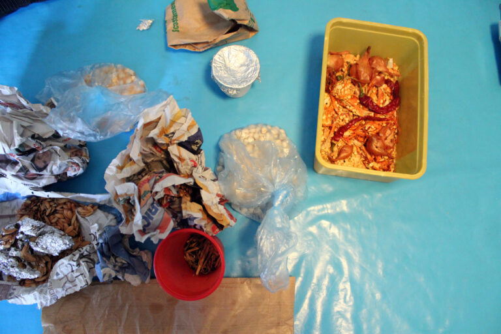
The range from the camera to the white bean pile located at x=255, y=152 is 57.0cm.
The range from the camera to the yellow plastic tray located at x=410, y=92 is 57.1cm.
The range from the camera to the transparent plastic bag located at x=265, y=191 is 54.4cm.
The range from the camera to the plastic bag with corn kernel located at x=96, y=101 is 53.1cm.
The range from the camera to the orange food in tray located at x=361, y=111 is 58.4cm.
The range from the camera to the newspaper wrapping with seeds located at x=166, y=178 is 49.1cm.
